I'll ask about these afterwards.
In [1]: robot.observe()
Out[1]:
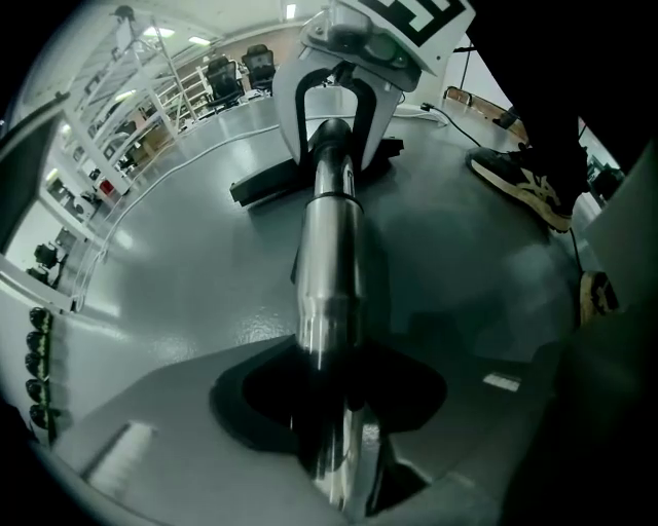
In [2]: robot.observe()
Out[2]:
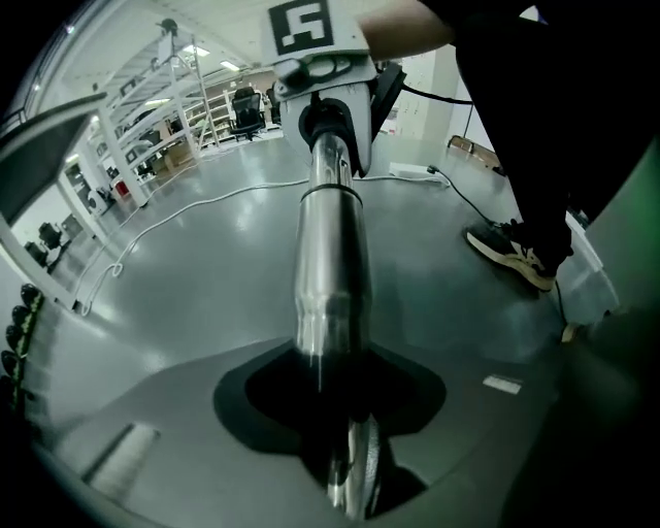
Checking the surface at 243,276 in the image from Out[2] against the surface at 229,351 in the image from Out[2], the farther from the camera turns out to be the surface at 243,276 in the image from Out[2].
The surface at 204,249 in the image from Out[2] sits 31.9 centimeters from the camera.
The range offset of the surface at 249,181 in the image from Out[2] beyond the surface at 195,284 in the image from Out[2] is 29.7 centimeters.
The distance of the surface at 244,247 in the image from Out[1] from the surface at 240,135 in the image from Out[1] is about 51.6 centimeters.
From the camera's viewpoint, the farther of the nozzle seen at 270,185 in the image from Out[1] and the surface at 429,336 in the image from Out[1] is the nozzle seen at 270,185 in the image from Out[1].
